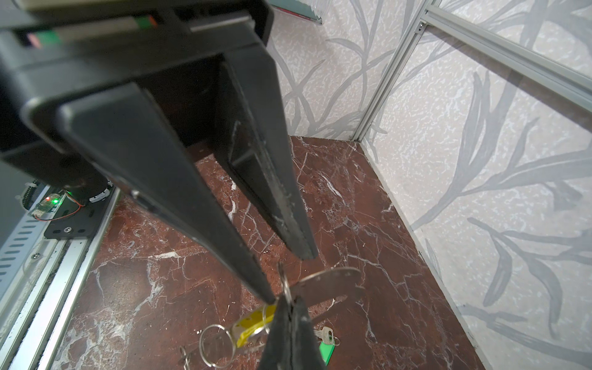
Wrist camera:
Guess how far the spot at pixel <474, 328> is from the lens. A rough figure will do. 46 cm
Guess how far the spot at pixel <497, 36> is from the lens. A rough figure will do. 41 cm
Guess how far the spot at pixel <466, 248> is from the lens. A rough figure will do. 48 cm
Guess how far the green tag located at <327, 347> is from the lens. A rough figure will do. 36 cm
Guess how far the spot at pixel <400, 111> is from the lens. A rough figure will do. 66 cm
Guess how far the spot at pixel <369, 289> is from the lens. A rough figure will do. 45 cm
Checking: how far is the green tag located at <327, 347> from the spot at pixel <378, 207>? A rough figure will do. 37 cm
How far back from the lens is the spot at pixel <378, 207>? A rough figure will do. 61 cm
